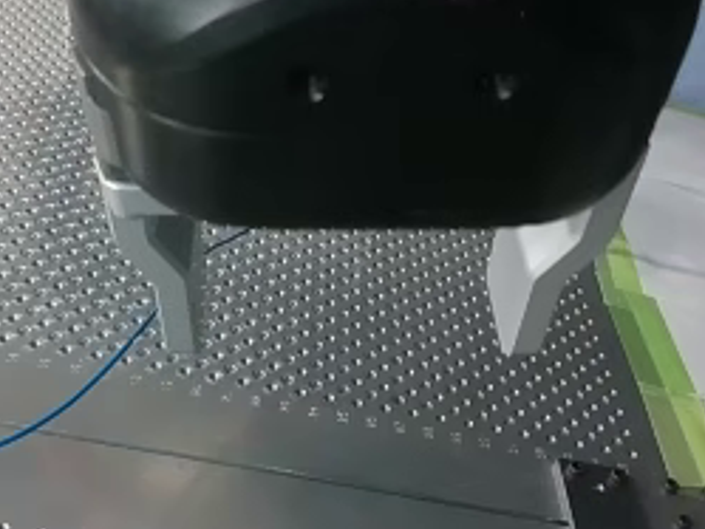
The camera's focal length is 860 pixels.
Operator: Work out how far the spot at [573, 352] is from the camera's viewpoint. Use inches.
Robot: around 27.3 inches
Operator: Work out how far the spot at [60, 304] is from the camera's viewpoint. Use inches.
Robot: around 23.0 inches
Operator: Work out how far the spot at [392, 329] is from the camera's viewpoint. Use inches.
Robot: around 26.0 inches
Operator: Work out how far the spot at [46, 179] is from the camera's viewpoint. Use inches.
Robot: around 27.2 inches
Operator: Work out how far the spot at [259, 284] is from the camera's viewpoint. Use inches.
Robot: around 26.0 inches
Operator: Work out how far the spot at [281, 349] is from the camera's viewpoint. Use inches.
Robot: around 24.0 inches
